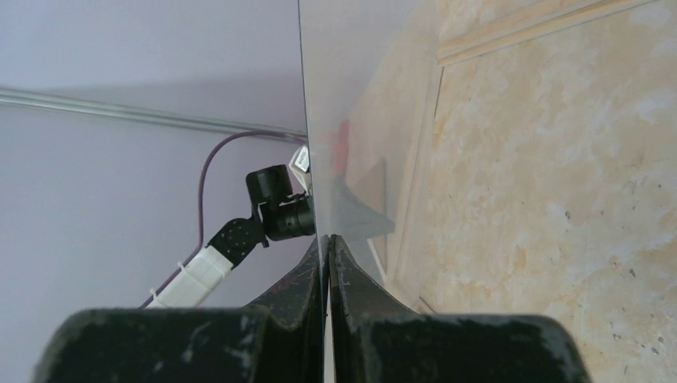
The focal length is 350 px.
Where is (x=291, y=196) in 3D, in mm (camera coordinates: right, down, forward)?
(-75, 5, 554)

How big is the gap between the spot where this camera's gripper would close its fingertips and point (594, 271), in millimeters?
193

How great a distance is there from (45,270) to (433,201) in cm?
90.2

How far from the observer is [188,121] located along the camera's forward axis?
980 millimetres

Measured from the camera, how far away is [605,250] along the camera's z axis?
0.222m

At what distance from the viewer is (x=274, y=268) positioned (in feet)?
3.068

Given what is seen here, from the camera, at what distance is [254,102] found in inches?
35.89

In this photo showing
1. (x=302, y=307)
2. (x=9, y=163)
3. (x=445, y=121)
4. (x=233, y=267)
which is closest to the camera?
(x=302, y=307)

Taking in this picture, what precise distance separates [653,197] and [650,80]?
0.072 meters

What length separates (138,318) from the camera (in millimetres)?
33

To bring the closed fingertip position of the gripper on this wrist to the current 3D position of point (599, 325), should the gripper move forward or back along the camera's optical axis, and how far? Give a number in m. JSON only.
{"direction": "forward", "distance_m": 0.071}

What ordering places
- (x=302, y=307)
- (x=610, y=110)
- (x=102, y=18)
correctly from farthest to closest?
1. (x=102, y=18)
2. (x=610, y=110)
3. (x=302, y=307)

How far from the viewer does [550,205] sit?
266 millimetres

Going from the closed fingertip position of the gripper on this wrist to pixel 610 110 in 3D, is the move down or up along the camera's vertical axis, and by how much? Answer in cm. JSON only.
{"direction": "up", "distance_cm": 7.6}

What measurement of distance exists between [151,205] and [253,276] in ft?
1.073

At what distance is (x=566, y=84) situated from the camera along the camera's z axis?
26.3 centimetres

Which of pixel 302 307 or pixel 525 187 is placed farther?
pixel 525 187

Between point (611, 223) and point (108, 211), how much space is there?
1002 millimetres

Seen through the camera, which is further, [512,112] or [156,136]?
[156,136]

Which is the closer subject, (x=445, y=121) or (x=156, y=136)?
(x=445, y=121)

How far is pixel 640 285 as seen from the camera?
20.0cm

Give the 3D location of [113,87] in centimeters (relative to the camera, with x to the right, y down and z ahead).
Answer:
(-56.4, -26.7, 85.6)

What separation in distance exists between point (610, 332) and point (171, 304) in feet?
1.638

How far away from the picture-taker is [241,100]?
903mm

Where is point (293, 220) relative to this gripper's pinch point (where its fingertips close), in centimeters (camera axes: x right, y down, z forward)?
(-6.6, 2.1, 38.2)

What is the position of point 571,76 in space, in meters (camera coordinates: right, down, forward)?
(0.177, -0.090, 0.260)

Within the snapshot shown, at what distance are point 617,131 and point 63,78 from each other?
1.068 metres
